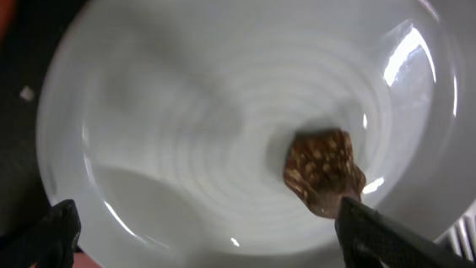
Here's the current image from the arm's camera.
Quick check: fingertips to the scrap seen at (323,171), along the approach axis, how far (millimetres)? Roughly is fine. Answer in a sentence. The approach-axis offset between the TCP and the scrap seen at (323,171) is 19 millimeters.
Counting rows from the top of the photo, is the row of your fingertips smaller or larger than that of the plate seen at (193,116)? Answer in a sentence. The row number is larger for the fingertips.
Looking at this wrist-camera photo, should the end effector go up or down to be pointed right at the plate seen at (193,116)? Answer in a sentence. Judging by the wrist camera, the tool tip reaches alignment with the plate seen at (193,116) by moving up.
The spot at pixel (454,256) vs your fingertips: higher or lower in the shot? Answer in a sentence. In the shot, the spot at pixel (454,256) appears lower than the fingertips.
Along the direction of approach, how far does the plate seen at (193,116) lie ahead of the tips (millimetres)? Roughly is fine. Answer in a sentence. To be level with the plate seen at (193,116), the gripper must still advance 34 millimeters.
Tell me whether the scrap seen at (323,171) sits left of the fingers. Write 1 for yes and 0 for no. 0
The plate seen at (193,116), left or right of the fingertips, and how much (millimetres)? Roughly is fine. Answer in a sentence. To line the gripper up with the plate seen at (193,116), it needs to move 6 millimeters to the left.
